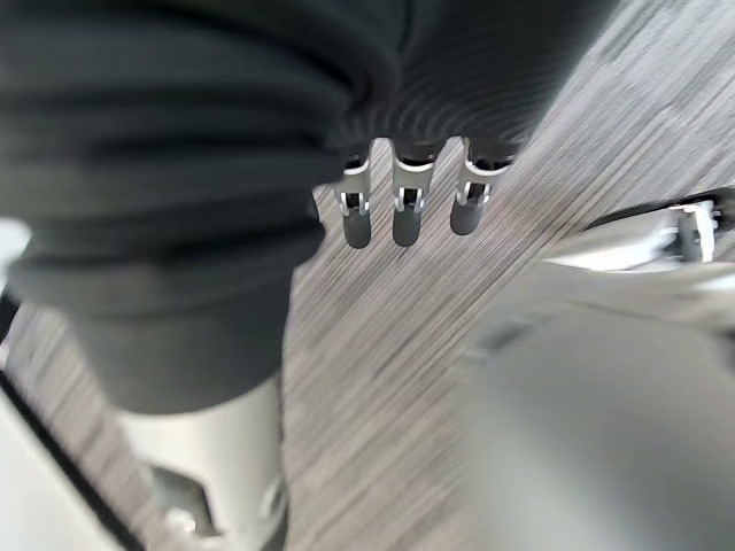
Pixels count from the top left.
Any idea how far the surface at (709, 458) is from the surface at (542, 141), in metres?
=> 0.507 metres
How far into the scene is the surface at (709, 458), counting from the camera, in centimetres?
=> 13.7 centimetres
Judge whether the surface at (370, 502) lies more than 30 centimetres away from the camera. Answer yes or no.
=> yes
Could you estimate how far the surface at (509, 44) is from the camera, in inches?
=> 2.5 inches
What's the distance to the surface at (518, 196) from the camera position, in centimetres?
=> 55.2 centimetres
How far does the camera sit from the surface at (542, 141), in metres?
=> 0.527 metres
